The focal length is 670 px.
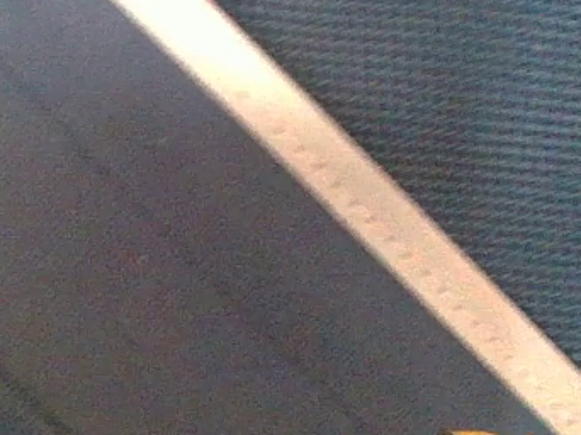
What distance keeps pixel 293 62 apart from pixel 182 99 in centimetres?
1.7

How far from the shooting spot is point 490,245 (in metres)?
0.11

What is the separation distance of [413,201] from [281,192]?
0.067ft

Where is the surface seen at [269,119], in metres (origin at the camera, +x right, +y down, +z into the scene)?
(-0.003, -0.014, 0.098)

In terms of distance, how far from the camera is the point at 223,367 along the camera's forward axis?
0.10 m

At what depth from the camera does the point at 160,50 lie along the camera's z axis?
9.5cm

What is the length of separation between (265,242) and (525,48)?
4.8cm

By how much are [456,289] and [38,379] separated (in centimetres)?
6.7

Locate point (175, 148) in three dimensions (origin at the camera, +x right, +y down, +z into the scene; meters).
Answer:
(-0.017, -0.010, 0.097)

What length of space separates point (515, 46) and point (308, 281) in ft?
0.15

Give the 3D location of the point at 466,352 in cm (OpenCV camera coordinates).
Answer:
(2.7, 2.1, 10.8)

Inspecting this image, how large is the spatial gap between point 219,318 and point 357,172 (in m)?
0.03

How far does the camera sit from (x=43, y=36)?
9.3cm

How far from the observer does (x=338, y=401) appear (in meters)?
0.11

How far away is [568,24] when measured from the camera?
10.6 cm

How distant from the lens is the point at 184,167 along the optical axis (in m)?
0.10

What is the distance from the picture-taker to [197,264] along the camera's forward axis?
0.10 m

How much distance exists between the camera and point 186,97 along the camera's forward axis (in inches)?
3.79
